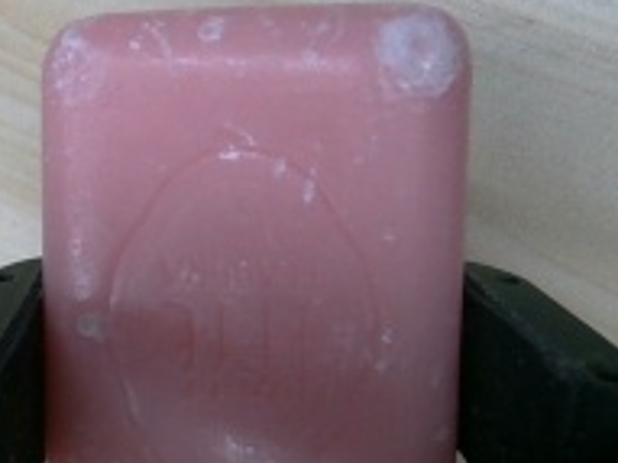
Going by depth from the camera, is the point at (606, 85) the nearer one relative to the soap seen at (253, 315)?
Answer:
No.
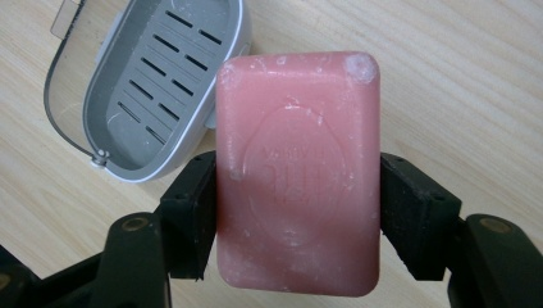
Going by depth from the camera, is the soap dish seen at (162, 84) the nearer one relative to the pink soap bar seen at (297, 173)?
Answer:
No.
